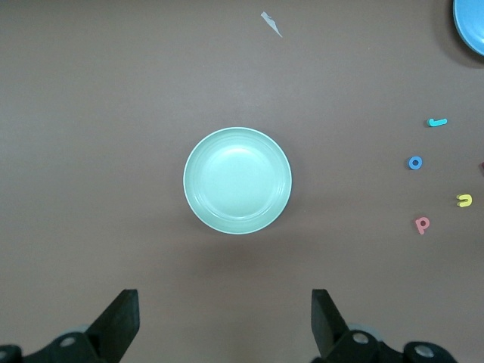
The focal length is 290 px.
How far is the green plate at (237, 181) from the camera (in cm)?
52.9
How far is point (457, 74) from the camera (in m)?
0.53
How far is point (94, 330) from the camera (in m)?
0.12
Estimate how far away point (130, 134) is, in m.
0.55
